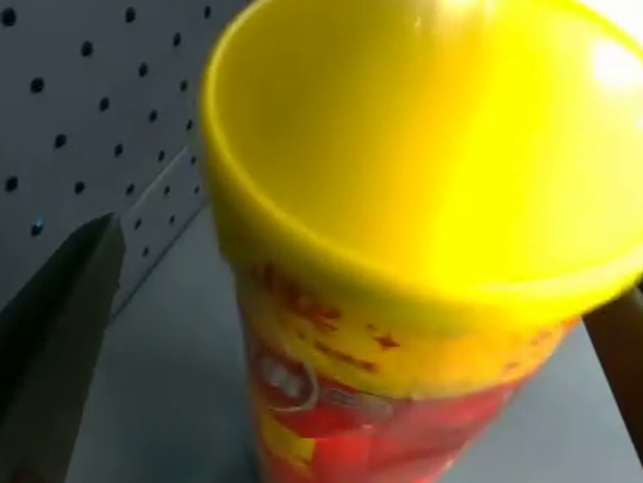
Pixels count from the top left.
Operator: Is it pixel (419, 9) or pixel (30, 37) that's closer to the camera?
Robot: Going with pixel (419, 9).
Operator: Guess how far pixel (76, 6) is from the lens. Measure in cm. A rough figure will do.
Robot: Looks like 20 centimeters.
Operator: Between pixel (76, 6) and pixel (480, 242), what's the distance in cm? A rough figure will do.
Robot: 19 centimeters or so.
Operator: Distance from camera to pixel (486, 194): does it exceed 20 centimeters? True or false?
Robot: False.
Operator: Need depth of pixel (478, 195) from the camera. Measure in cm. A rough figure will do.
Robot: That's 7 centimeters.
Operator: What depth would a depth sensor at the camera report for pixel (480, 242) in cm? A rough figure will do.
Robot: Around 7 centimeters.
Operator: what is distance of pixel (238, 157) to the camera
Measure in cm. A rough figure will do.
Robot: 7 centimeters, roughly.
